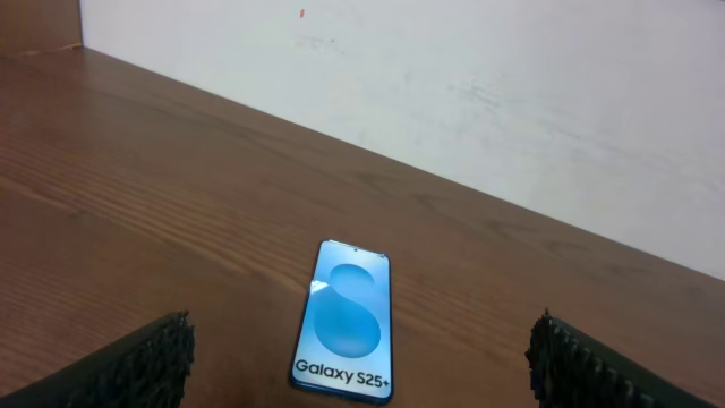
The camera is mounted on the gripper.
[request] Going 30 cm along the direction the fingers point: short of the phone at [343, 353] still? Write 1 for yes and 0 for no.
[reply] 0
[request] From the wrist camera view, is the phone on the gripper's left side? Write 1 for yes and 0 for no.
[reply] 1
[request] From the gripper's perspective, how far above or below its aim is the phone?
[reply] 15 cm down
